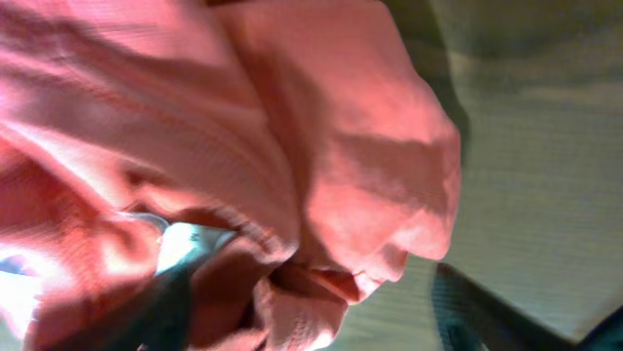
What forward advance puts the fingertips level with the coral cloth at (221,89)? I'd say 42 millimeters.
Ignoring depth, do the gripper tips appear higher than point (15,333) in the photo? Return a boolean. True.
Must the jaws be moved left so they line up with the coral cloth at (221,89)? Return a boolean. True
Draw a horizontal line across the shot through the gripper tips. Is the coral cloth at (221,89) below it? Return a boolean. False.
